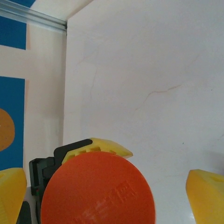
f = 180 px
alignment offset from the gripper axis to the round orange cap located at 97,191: 4 millimetres to the left / 0 millimetres down
